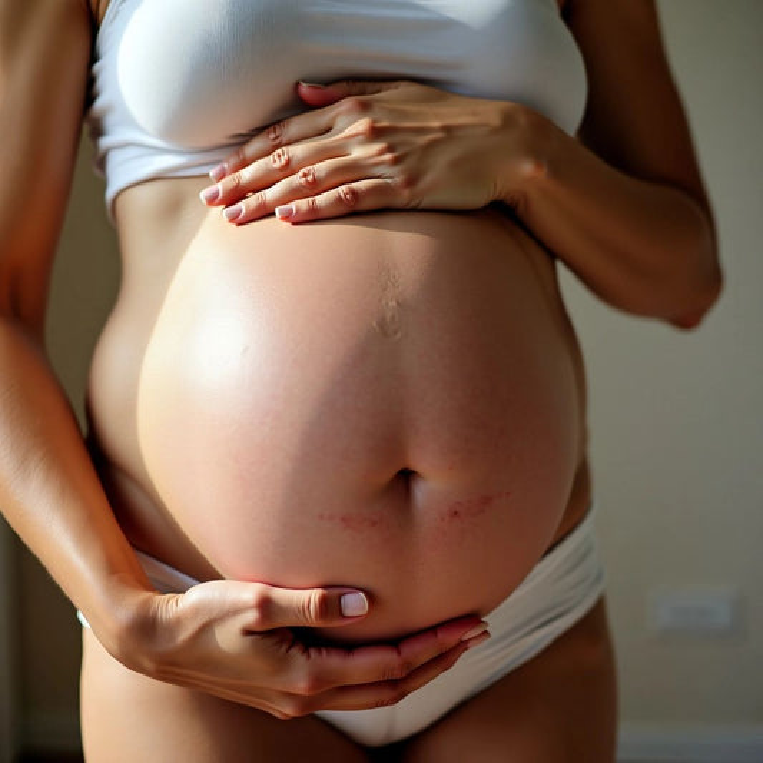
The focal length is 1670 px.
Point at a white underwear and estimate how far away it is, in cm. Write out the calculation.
Position in the image: (491, 657)
Edges: (83, 623), (599, 597)
Span in the image = √((599 − 83)² + (623 − 597)²) = 517 px
Physical span ≈ 35.0 cm
Depth = focal length × physical span / span in the image = 1670 × 35.0 / 517 = 113.1 cm
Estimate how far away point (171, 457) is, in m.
1.034
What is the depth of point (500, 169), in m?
1.064
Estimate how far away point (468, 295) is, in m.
1.025
